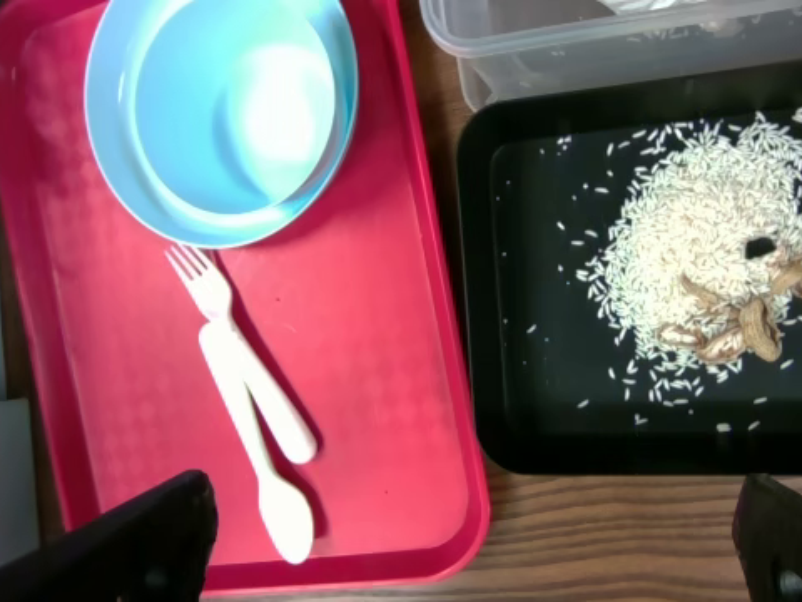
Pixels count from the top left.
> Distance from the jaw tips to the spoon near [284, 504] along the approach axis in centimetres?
17.9
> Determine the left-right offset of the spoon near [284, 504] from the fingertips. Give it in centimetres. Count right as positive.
-11.8
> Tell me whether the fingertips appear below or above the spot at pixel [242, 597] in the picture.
above
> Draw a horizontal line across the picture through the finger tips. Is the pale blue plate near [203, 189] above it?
yes
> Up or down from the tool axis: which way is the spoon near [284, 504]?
down
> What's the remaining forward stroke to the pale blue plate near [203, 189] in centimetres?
25.3
